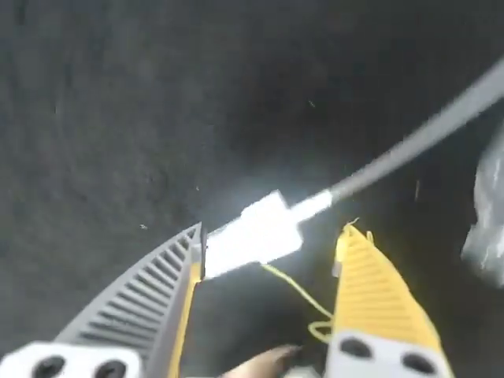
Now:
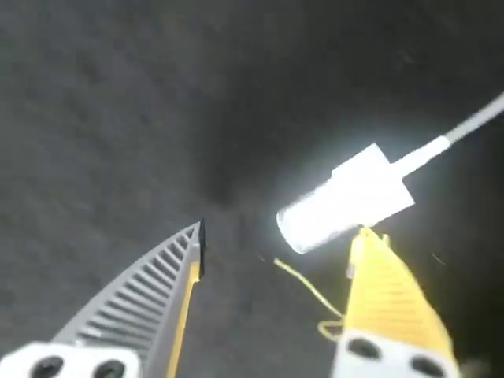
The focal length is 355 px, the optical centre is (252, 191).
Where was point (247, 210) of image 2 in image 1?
[145, 186]
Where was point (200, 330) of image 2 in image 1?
[66, 280]
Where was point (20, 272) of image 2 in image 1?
out of view
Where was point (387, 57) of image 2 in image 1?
[299, 102]
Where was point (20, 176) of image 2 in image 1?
out of view
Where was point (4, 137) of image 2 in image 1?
out of view
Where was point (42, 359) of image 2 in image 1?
on the gripper
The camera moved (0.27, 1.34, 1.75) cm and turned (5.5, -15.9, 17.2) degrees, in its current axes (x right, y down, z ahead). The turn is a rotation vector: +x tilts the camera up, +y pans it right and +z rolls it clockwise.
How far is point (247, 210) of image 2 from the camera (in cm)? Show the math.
In image 1: (145, 186)
Lens distortion: small
Corrected for the turn = (145, 186) rotated by (-5.5, 15.9, -17.2) degrees = (253, 236)
Shift in y = 236 − 210 = 26 px
Pixels from centre = 236 − 191 = 45 px
Depth = (focal length × move down − pixels from centre × move ahead) ÷ shift = (355 × 1.34 − 45 × 1.75) ÷ 26 = (475.7 − 78.75) ÷ 26 = 396.95 ÷ 26 = 15.3 cm
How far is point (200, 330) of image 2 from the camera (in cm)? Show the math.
In image 1: (66, 280)
Lens distortion: small
Corrected for the turn = (66, 280) rotated by (-5.5, 15.9, -17.2) degrees = (209, 342)
Shift in y = 342 − 330 = 12 px
Pixels from centre = 342 − 191 = 151 px
Depth = (focal length × move down − pixels from centre × move ahead) ÷ shift = (355 × 1.34 − 151 × 1.75) ÷ 12 = (475.7 − 264.25) ÷ 12 = 211.45 ÷ 12 = 17.6 cm
